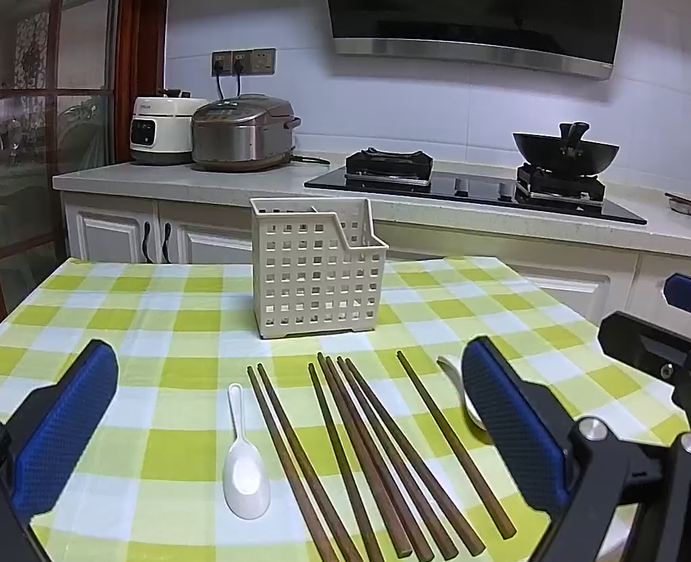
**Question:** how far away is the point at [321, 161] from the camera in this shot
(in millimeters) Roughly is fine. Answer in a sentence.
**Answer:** The distance between the camera and the point at [321, 161] comes out to 1318 mm.

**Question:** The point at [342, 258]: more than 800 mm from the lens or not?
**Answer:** no

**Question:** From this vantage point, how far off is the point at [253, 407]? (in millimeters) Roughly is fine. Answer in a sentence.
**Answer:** Looking through the camera, the point at [253, 407] is about 359 mm away.

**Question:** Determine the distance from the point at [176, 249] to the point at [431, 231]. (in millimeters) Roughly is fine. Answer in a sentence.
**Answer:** A string stretched from the point at [176, 249] to the point at [431, 231] would measure 617 mm.

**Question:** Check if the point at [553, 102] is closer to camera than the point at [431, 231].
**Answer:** no

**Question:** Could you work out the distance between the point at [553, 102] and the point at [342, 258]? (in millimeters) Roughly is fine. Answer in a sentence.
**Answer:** The point at [553, 102] and the point at [342, 258] are 1123 mm apart.

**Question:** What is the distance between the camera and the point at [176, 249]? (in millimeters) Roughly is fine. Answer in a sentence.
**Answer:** The estimated depth of the point at [176, 249] from the camera is 980 mm.

